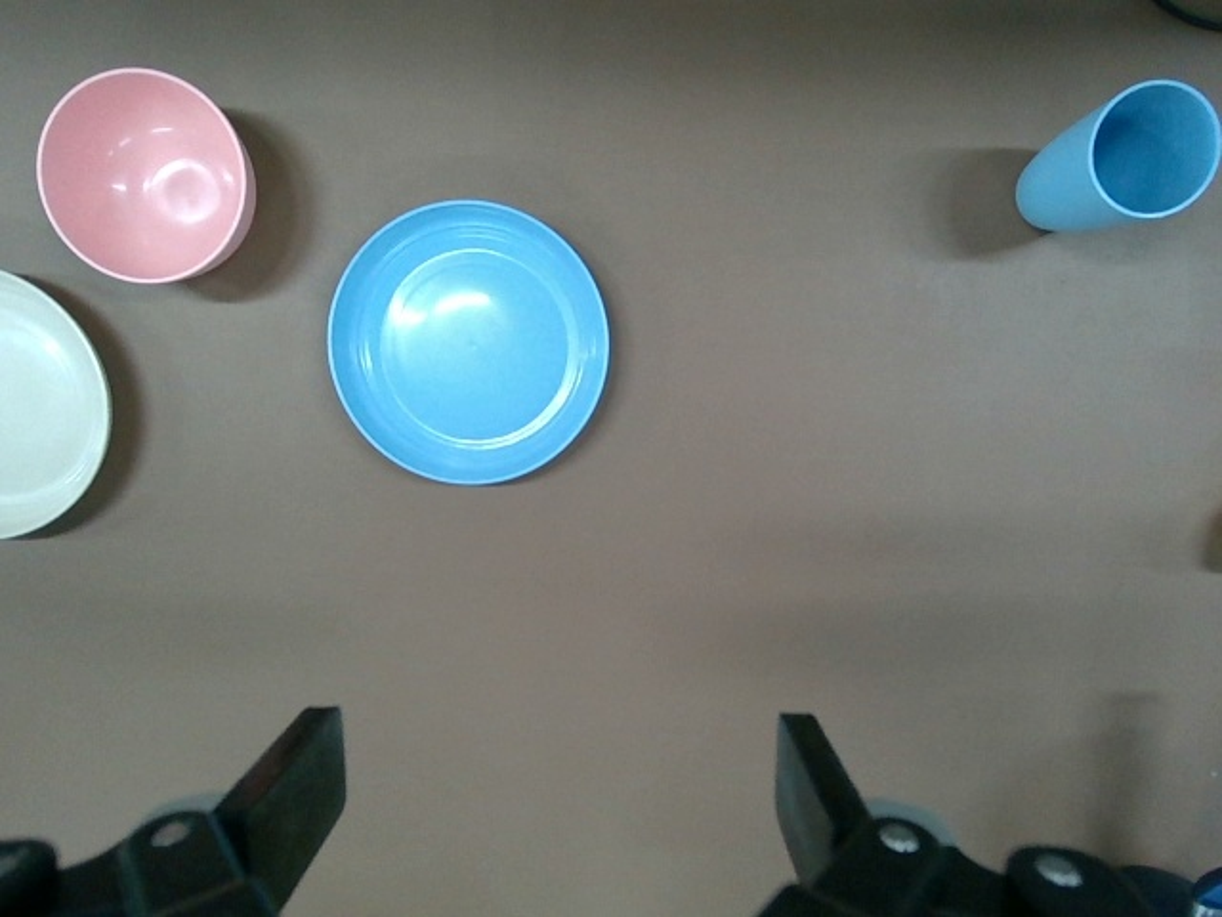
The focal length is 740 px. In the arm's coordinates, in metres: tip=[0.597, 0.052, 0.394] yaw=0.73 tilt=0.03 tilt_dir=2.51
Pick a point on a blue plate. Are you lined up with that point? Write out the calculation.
Blue plate: pixel (468, 342)
Where the gripper would land: (599, 494)
Gap right in the image ≈ -0.094 m
Gap up in the image ≈ 0.114 m
Image right, in the arm's axes = (cos(yaw), sin(yaw)) = (cos(0.73), sin(0.73)) = (0.745, 0.667)
Image up, in the arm's axes = (-sin(yaw), cos(yaw)) = (-0.667, 0.745)
Move = gap right * image right + gap up * image up = -0.094 * (0.745, 0.667) + 0.114 * (-0.667, 0.745) = (-0.146, 0.022) m
Target = tip + move = (0.597, 0.052) + (-0.146, 0.022) = (0.451, 0.074) m
Distance to move = sqrt((-0.146)^2 + 0.022^2) = 0.148 m
Lined up (within 0.02 m)? 0.148 >= 0.02, so no
